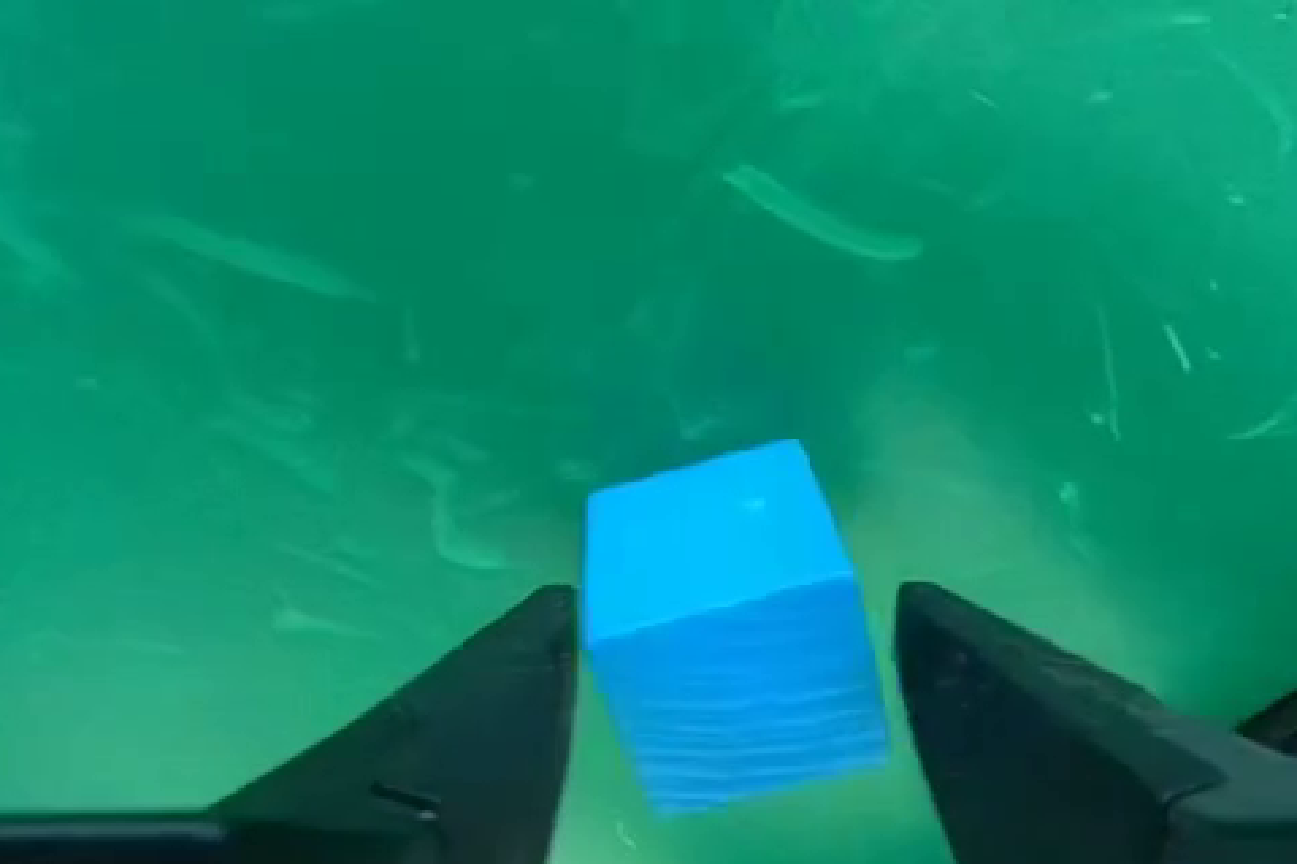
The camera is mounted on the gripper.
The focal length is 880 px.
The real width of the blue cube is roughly 3 cm.
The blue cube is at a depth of 10 cm.
